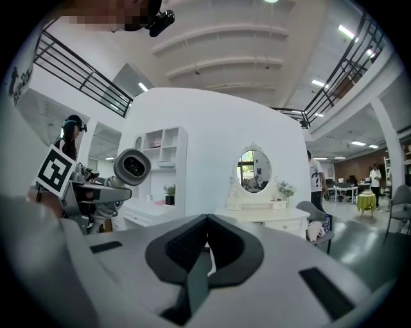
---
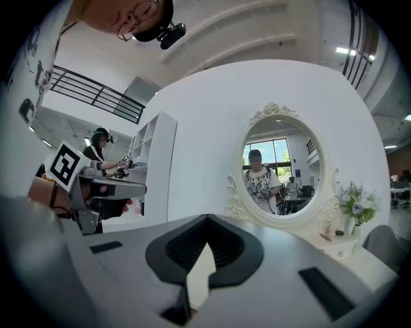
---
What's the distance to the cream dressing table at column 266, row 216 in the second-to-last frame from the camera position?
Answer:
~0.77 m
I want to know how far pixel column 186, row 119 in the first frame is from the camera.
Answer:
~1.58 m
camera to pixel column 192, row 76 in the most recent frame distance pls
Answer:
~1.29 m
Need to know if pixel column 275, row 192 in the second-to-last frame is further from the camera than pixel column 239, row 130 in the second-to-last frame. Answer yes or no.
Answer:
no
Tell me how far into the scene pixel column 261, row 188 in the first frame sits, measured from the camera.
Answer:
~1.14 m
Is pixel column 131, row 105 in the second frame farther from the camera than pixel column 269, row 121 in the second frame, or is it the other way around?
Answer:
pixel column 131, row 105 in the second frame
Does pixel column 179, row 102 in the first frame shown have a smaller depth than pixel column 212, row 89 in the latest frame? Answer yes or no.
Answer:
no
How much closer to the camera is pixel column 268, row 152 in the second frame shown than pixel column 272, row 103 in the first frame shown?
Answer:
3.48 m
